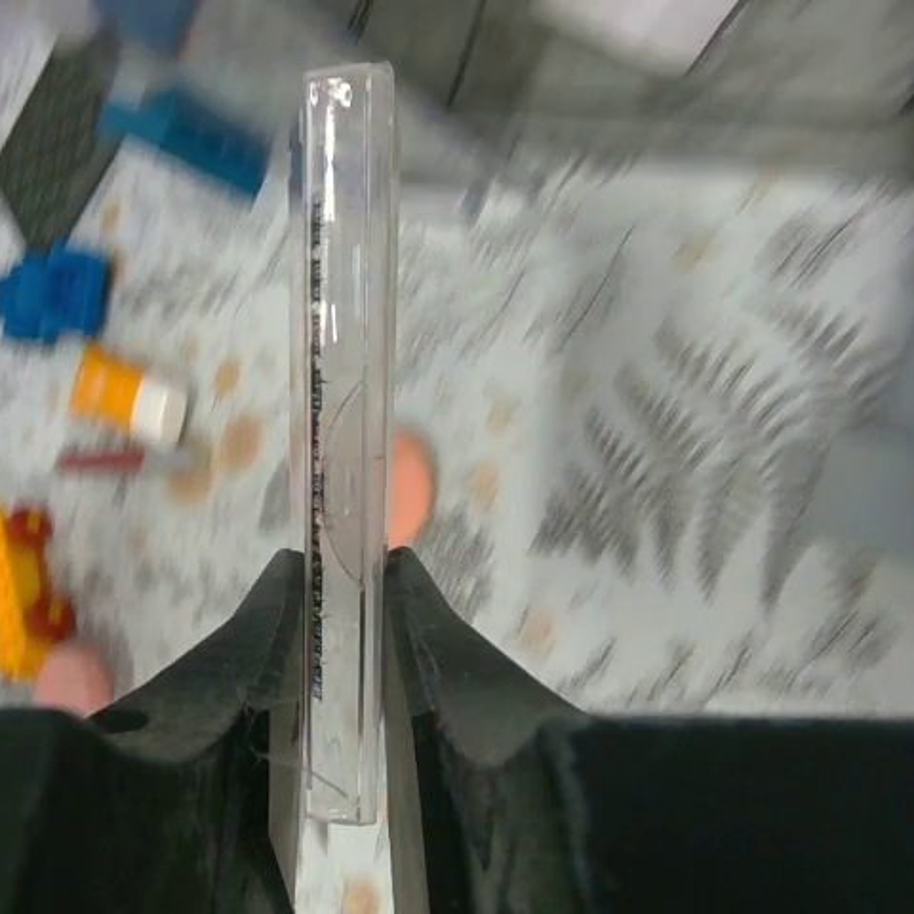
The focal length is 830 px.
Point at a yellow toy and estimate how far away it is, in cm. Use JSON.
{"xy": [31, 619], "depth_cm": 47.3}
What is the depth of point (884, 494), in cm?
20.6
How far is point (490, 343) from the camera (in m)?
0.326
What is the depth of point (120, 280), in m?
0.505
